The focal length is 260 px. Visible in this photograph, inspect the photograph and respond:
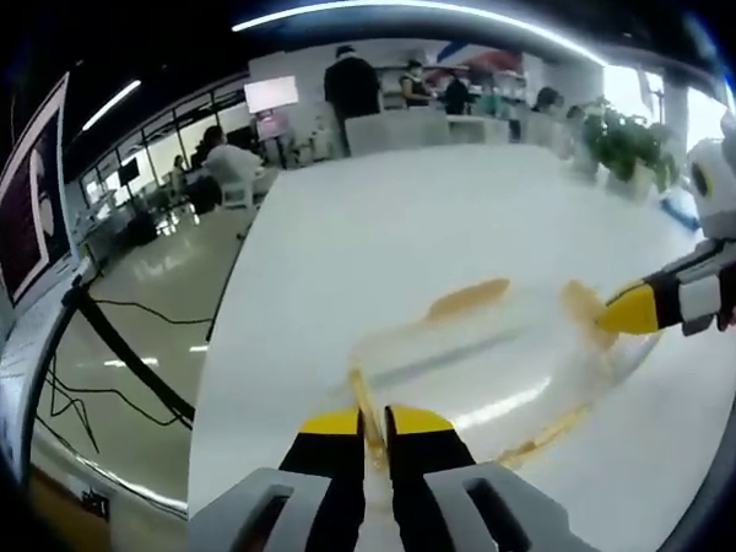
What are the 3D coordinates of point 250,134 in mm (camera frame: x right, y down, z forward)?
(-2095, -2542, 3817)

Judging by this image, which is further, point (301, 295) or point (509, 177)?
point (509, 177)

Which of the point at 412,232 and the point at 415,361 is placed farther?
the point at 412,232

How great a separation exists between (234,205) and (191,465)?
7.811 feet

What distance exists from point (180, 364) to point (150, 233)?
10.300ft

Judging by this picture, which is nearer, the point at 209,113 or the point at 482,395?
the point at 482,395

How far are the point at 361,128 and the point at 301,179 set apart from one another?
1.119 ft

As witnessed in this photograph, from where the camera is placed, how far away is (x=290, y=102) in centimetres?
225.4

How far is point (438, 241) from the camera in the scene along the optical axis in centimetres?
34.9

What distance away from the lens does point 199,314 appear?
1666 millimetres

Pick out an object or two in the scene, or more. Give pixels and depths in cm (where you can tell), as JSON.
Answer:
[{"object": "container", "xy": [487, 368], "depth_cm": 18.6}, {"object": "yellow latch", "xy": [362, 404]}]

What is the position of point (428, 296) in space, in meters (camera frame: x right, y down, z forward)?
(0.063, 0.021, 0.266)

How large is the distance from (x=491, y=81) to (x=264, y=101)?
12.397ft

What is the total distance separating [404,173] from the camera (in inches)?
25.28

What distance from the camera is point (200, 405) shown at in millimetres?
190

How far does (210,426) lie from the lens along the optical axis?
17.2 cm

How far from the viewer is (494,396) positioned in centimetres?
16.4

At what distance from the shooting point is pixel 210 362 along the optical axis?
233 millimetres
